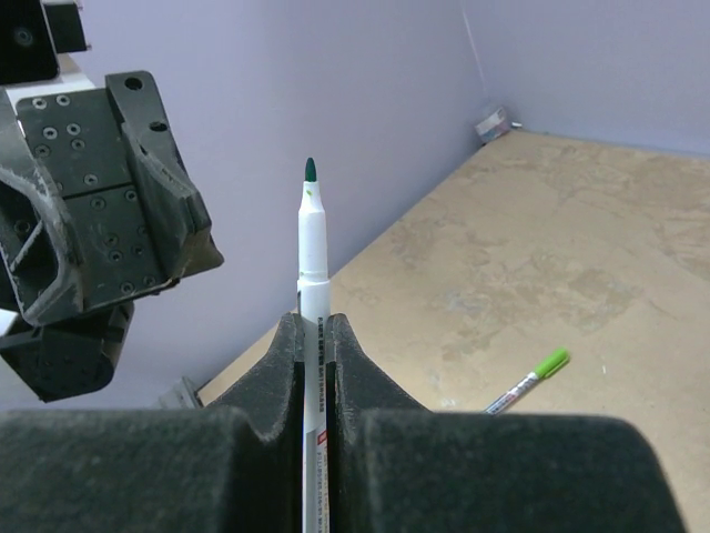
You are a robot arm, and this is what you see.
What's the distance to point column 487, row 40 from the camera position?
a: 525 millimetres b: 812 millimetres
b
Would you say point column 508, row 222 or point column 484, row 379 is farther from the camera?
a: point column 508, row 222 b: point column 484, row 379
a
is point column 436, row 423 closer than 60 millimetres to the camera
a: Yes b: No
a
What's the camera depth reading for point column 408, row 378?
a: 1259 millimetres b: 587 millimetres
b
